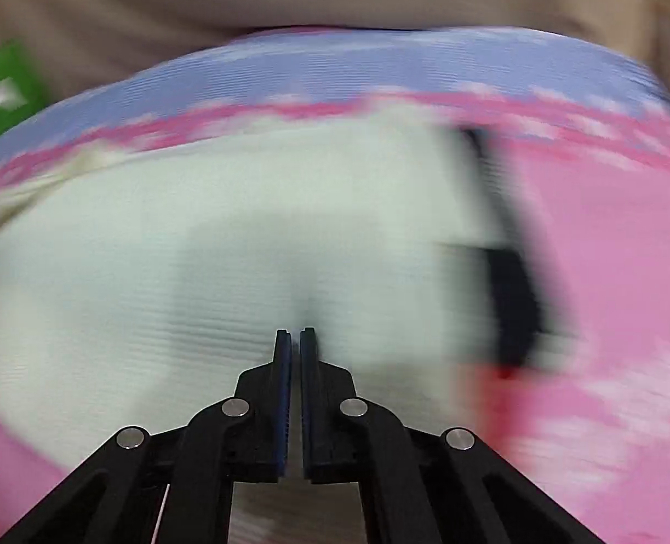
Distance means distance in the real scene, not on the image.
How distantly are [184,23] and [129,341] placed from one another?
57.7 cm

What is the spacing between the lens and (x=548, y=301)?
14.6 cm

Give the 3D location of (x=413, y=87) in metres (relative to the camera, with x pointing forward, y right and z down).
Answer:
(0.279, 0.080, -0.174)

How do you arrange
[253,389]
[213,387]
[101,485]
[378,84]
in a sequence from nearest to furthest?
[101,485] → [253,389] → [213,387] → [378,84]

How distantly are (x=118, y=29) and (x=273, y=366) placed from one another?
689 millimetres

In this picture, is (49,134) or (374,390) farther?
(49,134)

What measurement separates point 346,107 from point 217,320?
0.22 metres

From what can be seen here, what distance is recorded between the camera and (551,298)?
14.7 cm

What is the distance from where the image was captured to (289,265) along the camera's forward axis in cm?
15.0

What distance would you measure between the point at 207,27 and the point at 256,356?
58.8 cm

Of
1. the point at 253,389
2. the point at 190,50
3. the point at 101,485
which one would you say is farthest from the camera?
the point at 190,50

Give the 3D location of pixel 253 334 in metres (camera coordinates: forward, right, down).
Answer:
(0.131, -0.033, 0.026)

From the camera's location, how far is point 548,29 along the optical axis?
0.32m

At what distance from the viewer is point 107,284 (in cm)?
15.4

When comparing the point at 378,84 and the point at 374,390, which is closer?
the point at 374,390

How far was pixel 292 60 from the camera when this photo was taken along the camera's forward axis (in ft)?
1.12

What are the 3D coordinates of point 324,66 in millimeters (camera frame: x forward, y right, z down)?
(322, -8, -228)

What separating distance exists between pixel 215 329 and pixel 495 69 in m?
0.38

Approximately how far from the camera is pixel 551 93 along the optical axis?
272 millimetres

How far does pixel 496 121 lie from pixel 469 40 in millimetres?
174

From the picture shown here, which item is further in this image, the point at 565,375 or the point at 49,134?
the point at 49,134

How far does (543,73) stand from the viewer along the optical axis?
0.933 ft

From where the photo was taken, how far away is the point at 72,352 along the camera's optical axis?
5.26 inches
